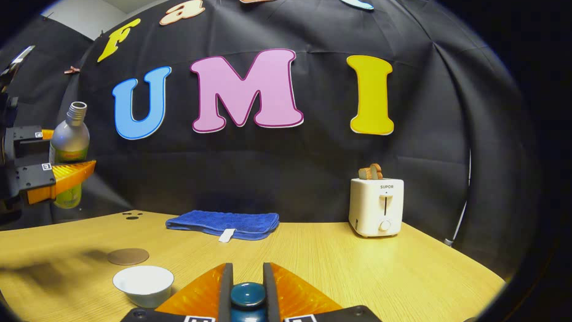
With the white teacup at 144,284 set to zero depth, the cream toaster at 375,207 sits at 30.8 centimeters.
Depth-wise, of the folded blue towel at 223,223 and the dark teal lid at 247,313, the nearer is the dark teal lid.
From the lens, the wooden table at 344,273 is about 28.6 centimeters away.
